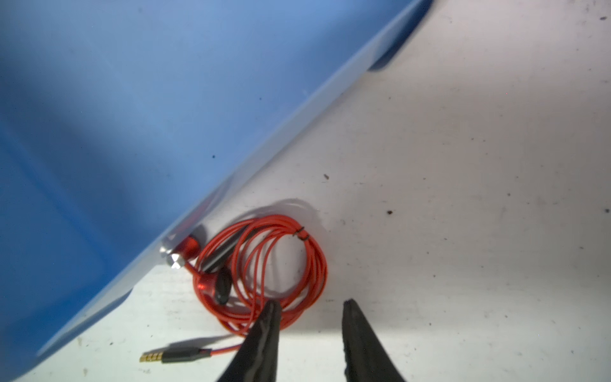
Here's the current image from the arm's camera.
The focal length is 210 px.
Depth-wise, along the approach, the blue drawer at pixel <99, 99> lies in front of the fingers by 5 cm.
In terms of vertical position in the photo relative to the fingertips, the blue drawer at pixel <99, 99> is further up.
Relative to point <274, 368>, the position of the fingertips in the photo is higher.
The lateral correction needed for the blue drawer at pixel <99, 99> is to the left.
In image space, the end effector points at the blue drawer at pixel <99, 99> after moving up.
